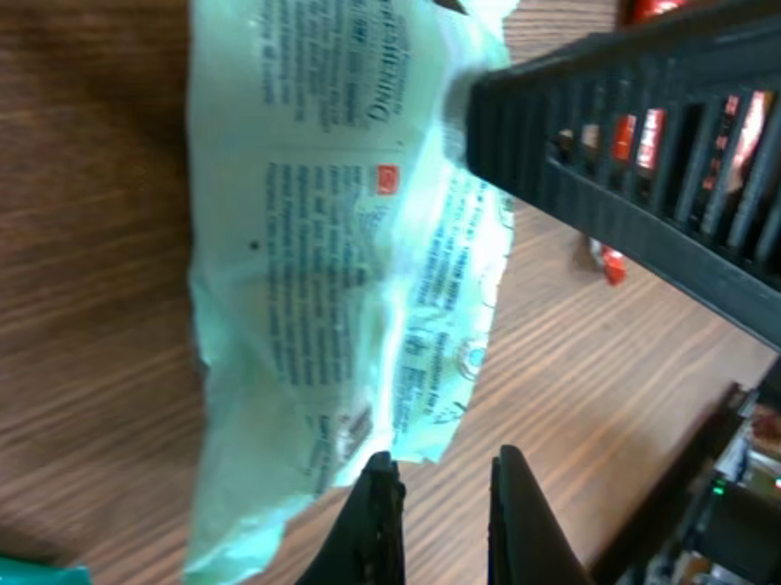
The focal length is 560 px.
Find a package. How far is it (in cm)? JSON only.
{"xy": [354, 234], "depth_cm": 9.7}
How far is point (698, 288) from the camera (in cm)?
9.8
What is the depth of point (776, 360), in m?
0.659
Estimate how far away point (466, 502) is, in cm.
22.4
